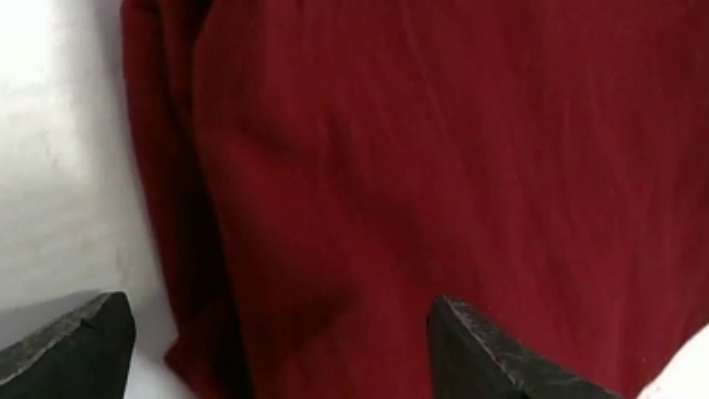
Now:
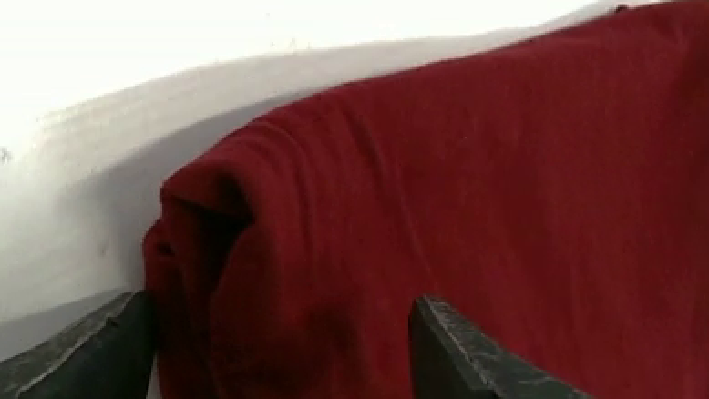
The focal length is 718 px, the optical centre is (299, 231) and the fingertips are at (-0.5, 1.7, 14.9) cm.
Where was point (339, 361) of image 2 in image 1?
[329, 147]
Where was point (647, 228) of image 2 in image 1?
[644, 75]
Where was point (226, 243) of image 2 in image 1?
out of view
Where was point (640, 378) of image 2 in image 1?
[623, 226]
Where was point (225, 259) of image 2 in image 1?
out of view
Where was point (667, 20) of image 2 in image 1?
out of view
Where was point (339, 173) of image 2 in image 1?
out of view
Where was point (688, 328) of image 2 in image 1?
[672, 184]
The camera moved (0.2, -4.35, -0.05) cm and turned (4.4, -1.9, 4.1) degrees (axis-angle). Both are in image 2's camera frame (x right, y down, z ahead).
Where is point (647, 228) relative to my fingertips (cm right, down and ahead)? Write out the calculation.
Match in image 1: (644, 75)
Lens distortion: small
Corrected for the turn = (644, 75) rotated by (-4.4, 1.9, -4.1) degrees = (658, 105)
Disparity in y = 105 - 228 = -123 px
Pixels from centre = 105 - 231 = -126 px
Depth = (focal length * move down - pixels from centre * move ahead) / disparity = (718 * (-4.35) - (-126) * (-0.05)) / (-123) = (-3123.3 - 6.3) / (-123) = -3129.6 / (-123) = 25.4 cm
Right of the camera = (x - centre x) * depth / focal length = (647 - 299) * 25.4 / 718 = 12.3 cm
Down from the camera = (y - centre y) * depth / focal length = (228 - 231) * 25.4 / 718 = -0.1 cm
Offset = (right, down, depth) - fingertips = (12.3, -0.1, 25.4) - (-0.5, 1.7, 14.9) = (12.8, -1.8, 10.5) cm
Between the fingers? no
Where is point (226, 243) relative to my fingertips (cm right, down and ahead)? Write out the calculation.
Match in image 1: out of view, so can't triangulate
Depth ~ 15.0 cm
Right of the camera = (x - centre x) * depth / focal length = (226 - 299) * 15.0 / 718 = -1.5 cm
Down from the camera = (y - centre y) * depth / focal length = (243 - 231) * 15.0 / 718 = 0.3 cm
Offset = (right, down, depth) - fingertips = (-1.5, 0.3, 15.0) - (-0.5, 1.7, 14.9) = (-1.0, -1.4, 0.1) cm
Between the fingers? maybe
